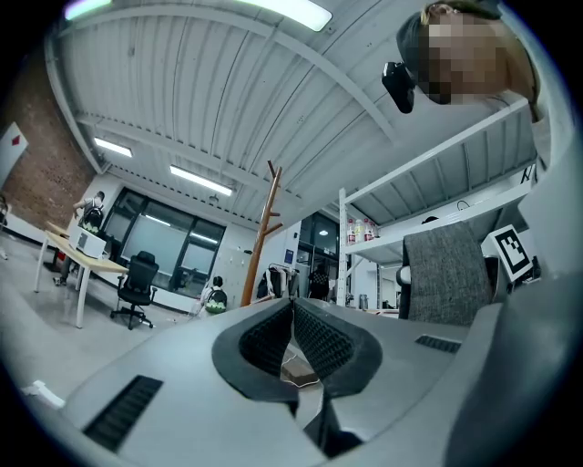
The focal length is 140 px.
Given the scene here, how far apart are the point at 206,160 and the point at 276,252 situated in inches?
120.74

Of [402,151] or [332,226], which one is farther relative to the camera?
[332,226]

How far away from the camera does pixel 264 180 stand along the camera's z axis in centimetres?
239.9

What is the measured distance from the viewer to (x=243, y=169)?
2226 millimetres

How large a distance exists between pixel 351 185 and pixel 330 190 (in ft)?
1.245

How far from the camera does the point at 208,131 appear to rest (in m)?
1.545

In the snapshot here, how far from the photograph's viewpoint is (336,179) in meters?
2.189

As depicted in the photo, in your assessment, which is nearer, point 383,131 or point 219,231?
point 383,131

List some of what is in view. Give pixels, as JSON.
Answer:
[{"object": "backpack", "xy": [216, 297]}]

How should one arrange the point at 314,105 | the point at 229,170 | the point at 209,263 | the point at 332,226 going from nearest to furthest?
the point at 314,105, the point at 229,170, the point at 209,263, the point at 332,226

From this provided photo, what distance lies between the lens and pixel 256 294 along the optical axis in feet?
11.334

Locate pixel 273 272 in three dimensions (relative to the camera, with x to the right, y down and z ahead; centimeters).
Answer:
(-49.7, 108.3, 367.9)

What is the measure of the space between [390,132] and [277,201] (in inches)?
93.45

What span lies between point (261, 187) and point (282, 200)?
0.484 metres

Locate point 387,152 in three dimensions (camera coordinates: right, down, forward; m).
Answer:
(1.346, -1.129, 1.544)

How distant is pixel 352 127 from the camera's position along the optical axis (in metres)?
1.385

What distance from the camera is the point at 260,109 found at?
130.9 centimetres

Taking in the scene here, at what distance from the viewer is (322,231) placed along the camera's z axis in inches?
230.16
